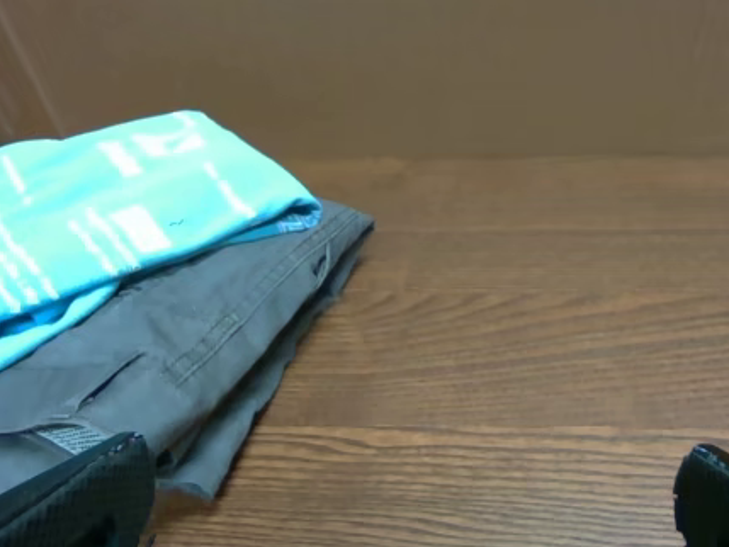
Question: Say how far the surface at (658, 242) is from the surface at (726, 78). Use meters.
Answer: It's about 0.221 meters.

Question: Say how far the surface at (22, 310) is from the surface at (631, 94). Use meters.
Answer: It's about 0.538 meters.

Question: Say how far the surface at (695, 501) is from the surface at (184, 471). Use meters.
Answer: It's about 0.229 meters.

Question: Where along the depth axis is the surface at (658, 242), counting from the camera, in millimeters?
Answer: It's 427 millimeters away.

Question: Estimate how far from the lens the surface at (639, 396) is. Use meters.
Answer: It's 0.300 meters away.

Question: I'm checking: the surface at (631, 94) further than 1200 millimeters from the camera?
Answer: no

